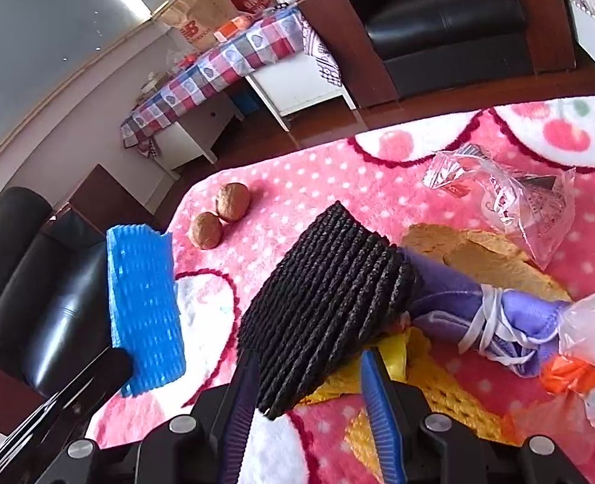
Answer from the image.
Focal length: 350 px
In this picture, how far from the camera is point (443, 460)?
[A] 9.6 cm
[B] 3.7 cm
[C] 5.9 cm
[C] 5.9 cm
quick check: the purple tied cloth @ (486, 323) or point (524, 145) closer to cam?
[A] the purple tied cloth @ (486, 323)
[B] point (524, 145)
[A] the purple tied cloth @ (486, 323)
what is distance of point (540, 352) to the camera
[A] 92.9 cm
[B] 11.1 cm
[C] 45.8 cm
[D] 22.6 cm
[B] 11.1 cm
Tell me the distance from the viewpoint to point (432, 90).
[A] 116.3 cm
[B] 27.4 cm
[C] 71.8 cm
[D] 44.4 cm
[A] 116.3 cm
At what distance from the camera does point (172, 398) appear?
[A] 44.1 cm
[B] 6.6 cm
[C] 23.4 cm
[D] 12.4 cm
[C] 23.4 cm
